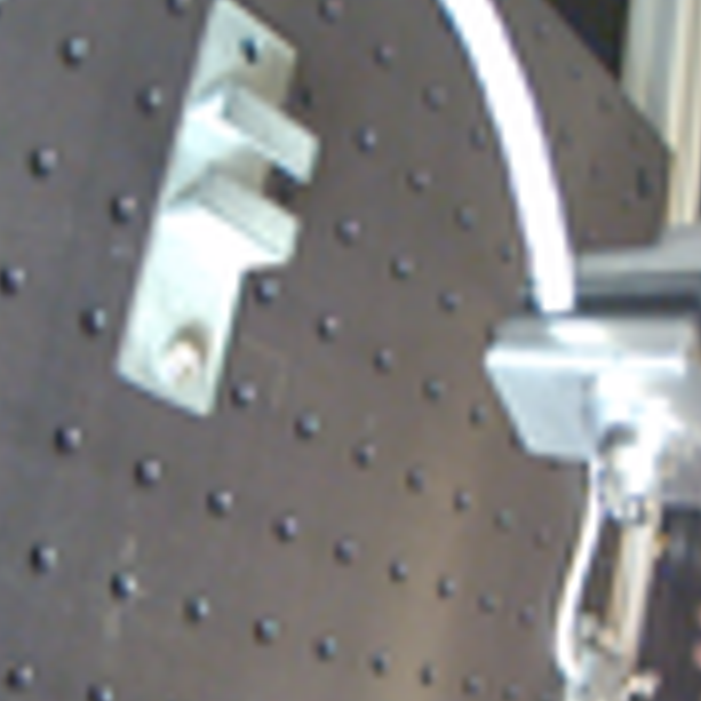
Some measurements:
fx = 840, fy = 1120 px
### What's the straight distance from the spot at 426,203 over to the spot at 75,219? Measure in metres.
0.130

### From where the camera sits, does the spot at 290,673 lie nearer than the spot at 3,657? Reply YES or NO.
NO.

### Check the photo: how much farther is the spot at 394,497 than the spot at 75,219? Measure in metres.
0.072

